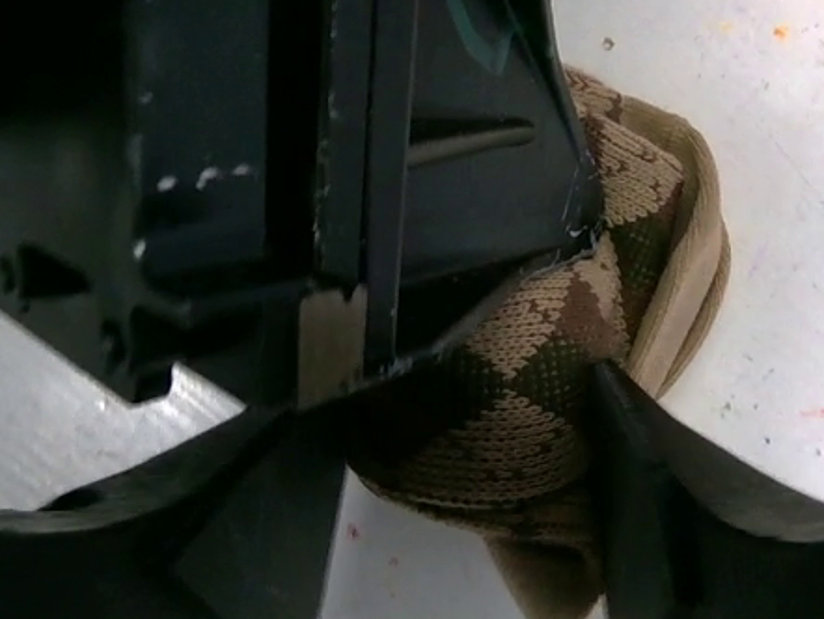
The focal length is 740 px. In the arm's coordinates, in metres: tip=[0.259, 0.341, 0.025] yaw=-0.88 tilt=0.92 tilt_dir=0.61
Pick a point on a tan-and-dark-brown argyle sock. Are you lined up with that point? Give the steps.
Tan-and-dark-brown argyle sock: pixel (480, 450)
Where the gripper would land if lowered vertically: (466, 370)
Gap right in the image ≈ 0.000 m
Gap up in the image ≈ -0.011 m
Image right, in the arm's axes = (cos(yaw), sin(yaw)) = (cos(-0.88), sin(-0.88)) = (0.637, -0.771)
Image up, in the arm's axes = (-sin(yaw), cos(yaw)) = (0.771, 0.637)
Move = gap right × image right + gap up × image up = 0.000 × (0.637, -0.771) + (-0.011) × (0.771, 0.637) = (-0.008, -0.007) m
Target = tip + move = (0.259, 0.341) + (-0.008, -0.007) = (0.251, 0.334) m
Length of the move = √((-0.008)² + (-0.007)²) = 0.011 m
Lined up (within 0.02 m)? 0.011 < 0.02, so yes
